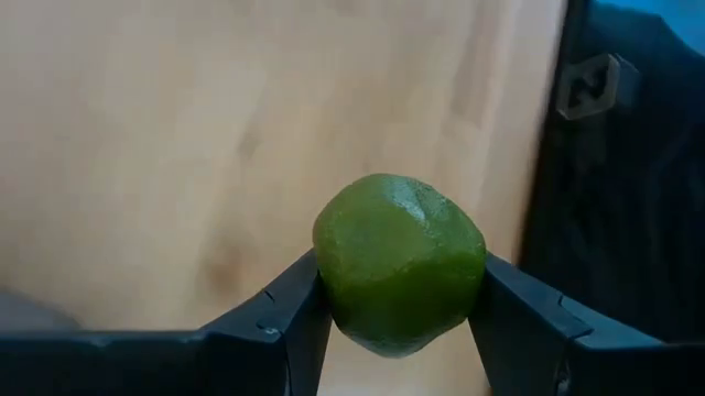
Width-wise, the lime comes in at 39 mm.
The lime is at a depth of 79 mm.
